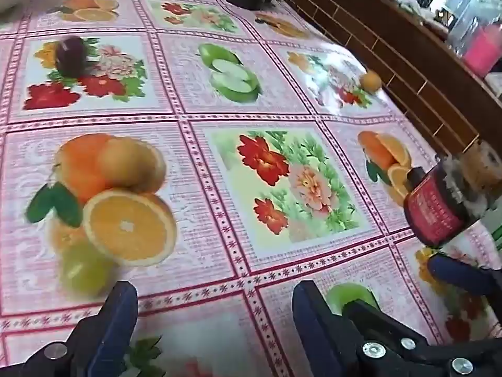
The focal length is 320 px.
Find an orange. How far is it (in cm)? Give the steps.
Pixel: (130, 227)
Endpoints: (83, 221), (176, 236)
Span in the image = sqrt((176 - 83)^2 + (236 - 221)^2) = 94 px
Real span: about 4.8 cm
Depth = focal length * real span / span in the image = 320 * 4.8 / 94 = 16.3 cm
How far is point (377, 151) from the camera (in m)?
0.24
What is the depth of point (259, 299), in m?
0.15
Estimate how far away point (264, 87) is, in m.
0.25
